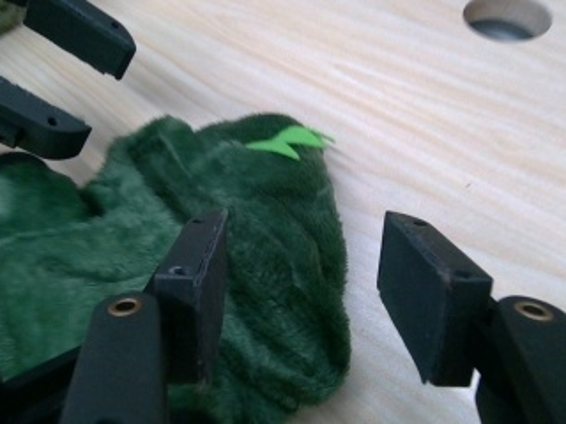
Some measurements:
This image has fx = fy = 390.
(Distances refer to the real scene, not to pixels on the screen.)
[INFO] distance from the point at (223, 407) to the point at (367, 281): 3.1 inches
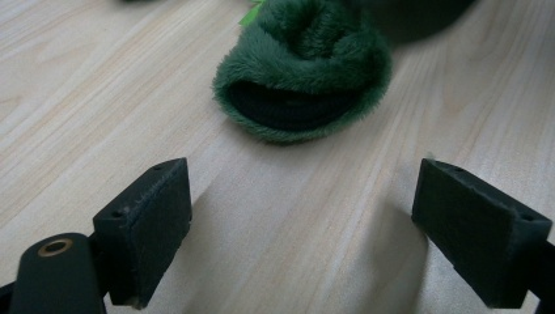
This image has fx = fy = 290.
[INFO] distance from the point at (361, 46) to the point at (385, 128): 1.5 inches
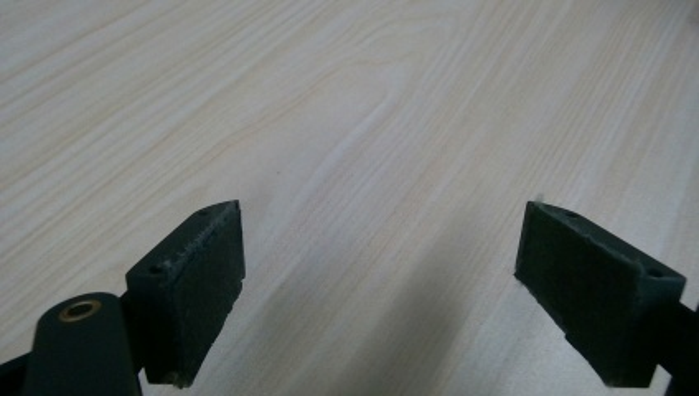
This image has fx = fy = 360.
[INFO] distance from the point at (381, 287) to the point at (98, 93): 6.0 inches
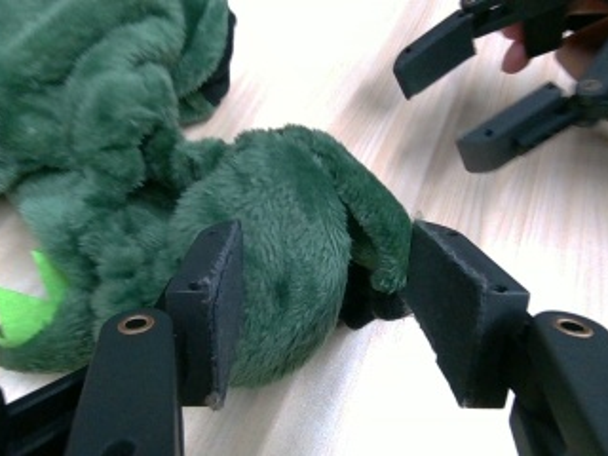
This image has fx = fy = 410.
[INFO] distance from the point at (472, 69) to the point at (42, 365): 11.5 inches
